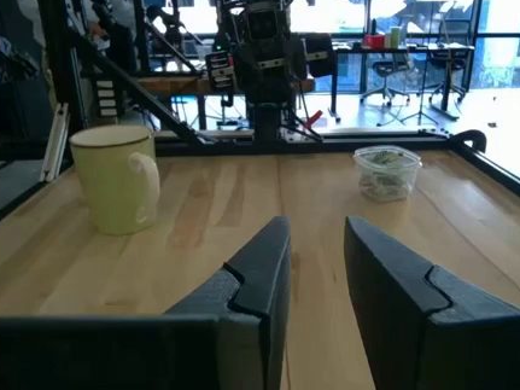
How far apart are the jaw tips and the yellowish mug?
15.1 inches
